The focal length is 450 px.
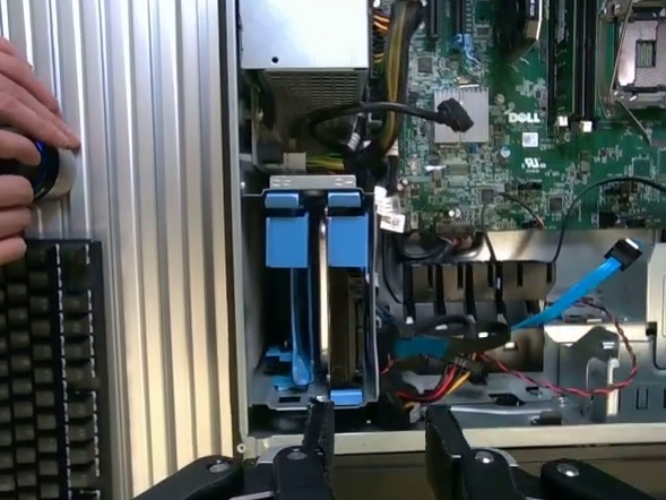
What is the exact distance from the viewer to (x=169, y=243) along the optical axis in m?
0.391

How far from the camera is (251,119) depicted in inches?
9.50

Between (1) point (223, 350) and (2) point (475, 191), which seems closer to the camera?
(2) point (475, 191)

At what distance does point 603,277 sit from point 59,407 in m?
0.413

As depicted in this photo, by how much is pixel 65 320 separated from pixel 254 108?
9.74 inches

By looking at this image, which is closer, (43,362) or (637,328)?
(637,328)

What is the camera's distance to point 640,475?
0.227m

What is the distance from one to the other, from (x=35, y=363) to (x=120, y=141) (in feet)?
0.642

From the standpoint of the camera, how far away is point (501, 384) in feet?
0.970

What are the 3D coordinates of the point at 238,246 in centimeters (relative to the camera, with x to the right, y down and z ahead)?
(-4.6, -0.2, 21.9)

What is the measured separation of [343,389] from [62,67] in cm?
36.0

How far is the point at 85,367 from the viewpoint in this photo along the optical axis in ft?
1.199

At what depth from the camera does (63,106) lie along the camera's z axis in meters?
0.383

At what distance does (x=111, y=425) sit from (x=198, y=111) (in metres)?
0.287

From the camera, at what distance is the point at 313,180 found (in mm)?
231

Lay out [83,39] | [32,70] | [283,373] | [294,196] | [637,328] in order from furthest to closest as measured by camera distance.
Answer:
1. [83,39]
2. [32,70]
3. [637,328]
4. [283,373]
5. [294,196]

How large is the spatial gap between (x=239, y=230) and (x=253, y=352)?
0.270 feet

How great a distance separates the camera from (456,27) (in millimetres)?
351

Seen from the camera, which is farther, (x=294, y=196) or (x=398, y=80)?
(x=398, y=80)

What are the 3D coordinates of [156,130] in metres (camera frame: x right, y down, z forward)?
(-0.152, -0.103, 0.385)

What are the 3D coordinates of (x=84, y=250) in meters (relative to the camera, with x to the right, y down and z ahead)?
(-0.203, 0.000, 0.364)

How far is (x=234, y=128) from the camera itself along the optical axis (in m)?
0.215

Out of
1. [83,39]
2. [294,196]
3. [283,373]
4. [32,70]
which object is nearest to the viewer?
[294,196]
